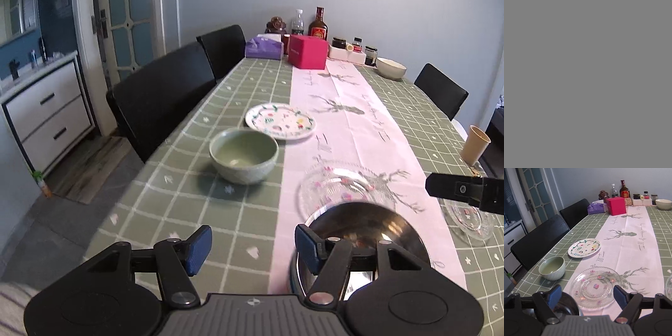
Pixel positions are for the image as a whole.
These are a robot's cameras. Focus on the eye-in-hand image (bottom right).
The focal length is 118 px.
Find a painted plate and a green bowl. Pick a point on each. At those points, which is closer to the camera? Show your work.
Painted plate: pixel (584, 247), depth ≈ 51.5 cm
Green bowl: pixel (552, 268), depth ≈ 42.9 cm
Compare the depths: 42.9 < 51.5
Closer: green bowl
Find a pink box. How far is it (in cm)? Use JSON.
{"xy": [617, 206], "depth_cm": 76.2}
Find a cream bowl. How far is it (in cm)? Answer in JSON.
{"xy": [664, 204], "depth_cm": 67.5}
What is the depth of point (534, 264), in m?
0.52
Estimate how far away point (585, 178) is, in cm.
101.2
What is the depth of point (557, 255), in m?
0.54
